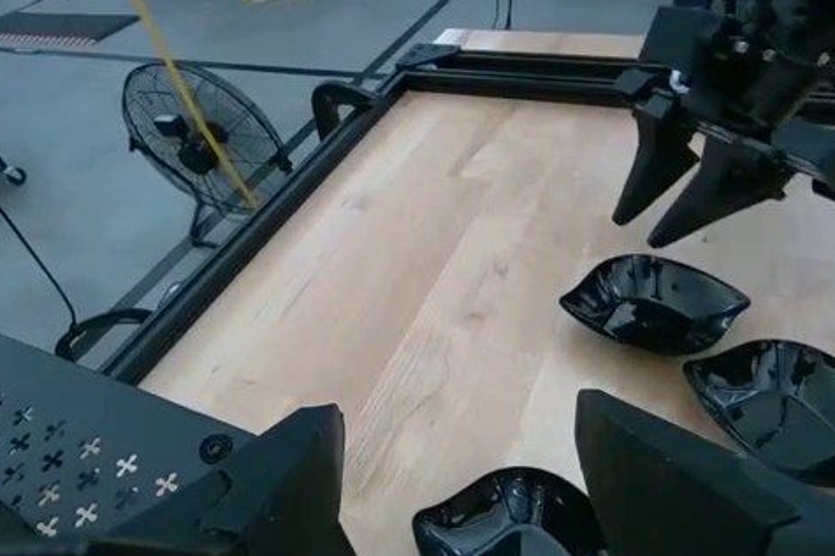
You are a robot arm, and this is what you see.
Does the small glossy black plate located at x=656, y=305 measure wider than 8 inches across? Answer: No.
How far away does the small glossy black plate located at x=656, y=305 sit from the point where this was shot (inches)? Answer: 13.8 inches.
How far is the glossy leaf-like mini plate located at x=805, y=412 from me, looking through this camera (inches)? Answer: 11.2 inches.
